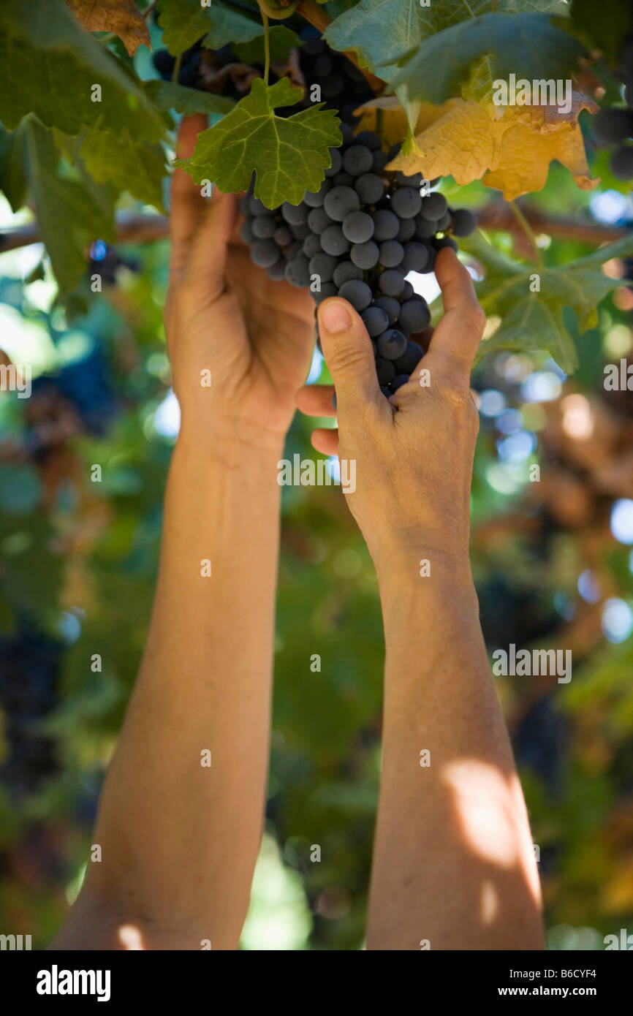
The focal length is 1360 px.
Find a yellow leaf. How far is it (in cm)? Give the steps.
Position in the image: (498, 143)
Edges: (366, 107), (583, 145)
Size in pixels = √((583 − 366)² + (145 − 107)²) = 220 px
Actual size ≈ 11.1 cm
Distance = focal length × actual size / size in pixels = 1360 × 11.1 / 220 = 68.6 cm
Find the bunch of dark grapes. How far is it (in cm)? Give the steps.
Position in the image: (362, 245)
Edges: (325, 172), (421, 357)
Size in pixels = √((421 − 325)² + (357 − 172)²) = 208 px
Actual size ≈ 10.9 cm
Distance = focal length × actual size / size in pixels = 1360 × 10.9 / 208 = 71.3 cm
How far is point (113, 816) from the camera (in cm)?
82.7
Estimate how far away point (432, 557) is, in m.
0.66
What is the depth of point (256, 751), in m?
0.86
